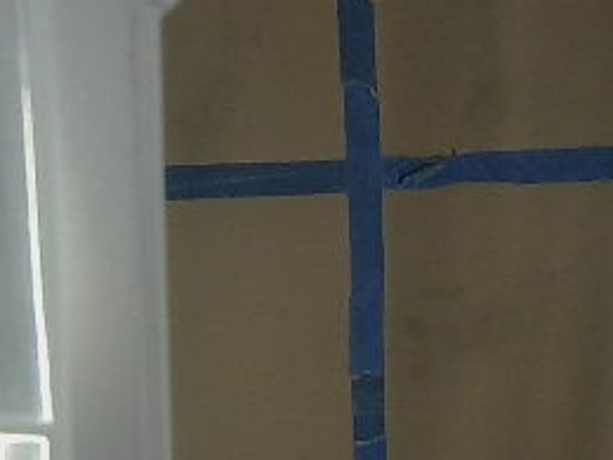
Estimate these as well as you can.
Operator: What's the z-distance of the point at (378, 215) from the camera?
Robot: 31.8 centimetres
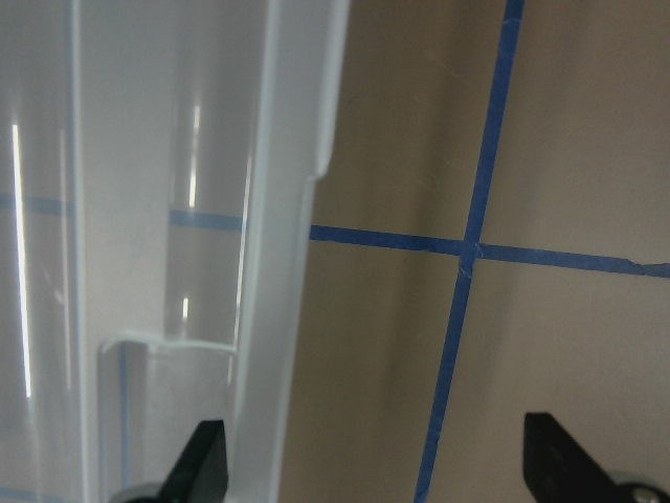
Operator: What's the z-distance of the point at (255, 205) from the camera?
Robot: 31.1 centimetres
